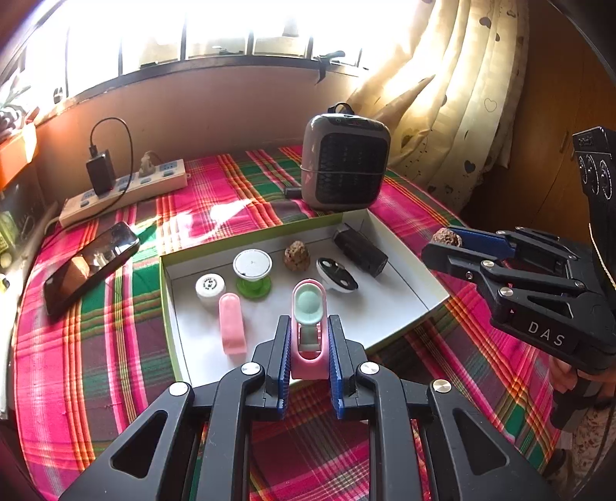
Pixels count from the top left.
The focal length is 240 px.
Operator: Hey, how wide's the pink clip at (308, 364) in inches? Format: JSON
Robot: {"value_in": 0.7}
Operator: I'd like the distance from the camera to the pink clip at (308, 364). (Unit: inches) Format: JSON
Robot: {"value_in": 3.8}
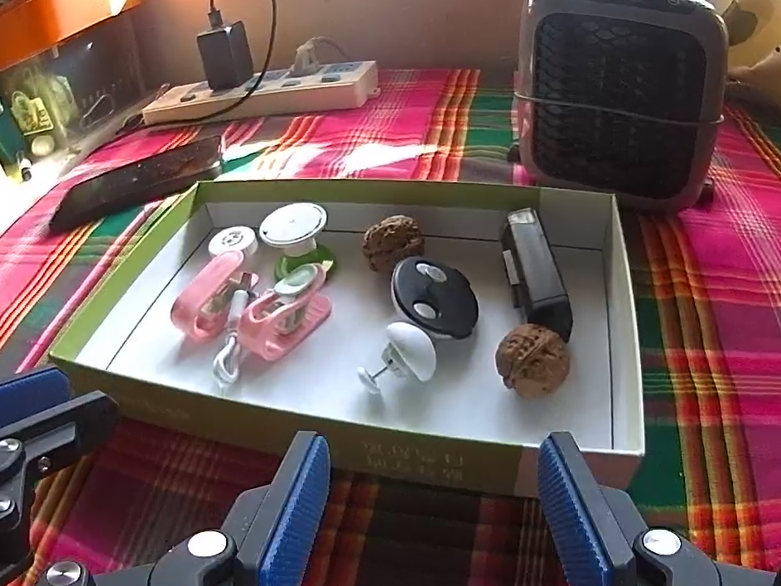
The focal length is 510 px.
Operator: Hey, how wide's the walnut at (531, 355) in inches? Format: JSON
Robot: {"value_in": 1.1}
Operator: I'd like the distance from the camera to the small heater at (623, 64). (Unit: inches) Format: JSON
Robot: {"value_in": 8.9}
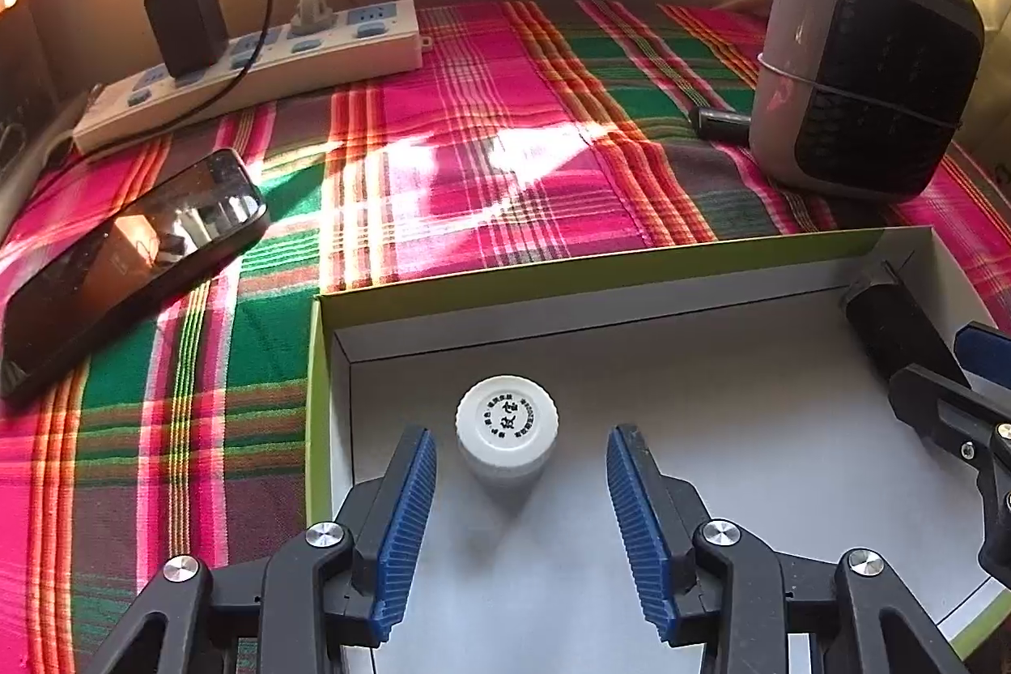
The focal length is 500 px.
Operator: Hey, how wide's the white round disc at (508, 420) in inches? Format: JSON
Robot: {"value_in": 1.0}
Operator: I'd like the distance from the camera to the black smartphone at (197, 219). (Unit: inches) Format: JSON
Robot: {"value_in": 7.2}
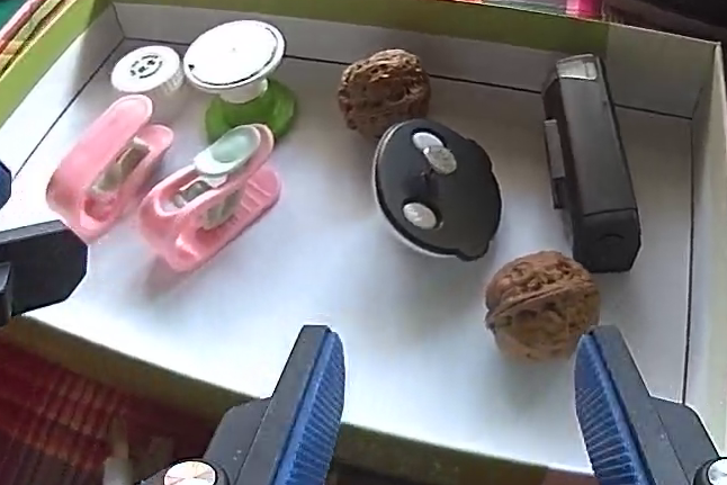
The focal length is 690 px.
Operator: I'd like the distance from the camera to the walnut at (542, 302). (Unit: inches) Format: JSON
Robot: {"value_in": 6.5}
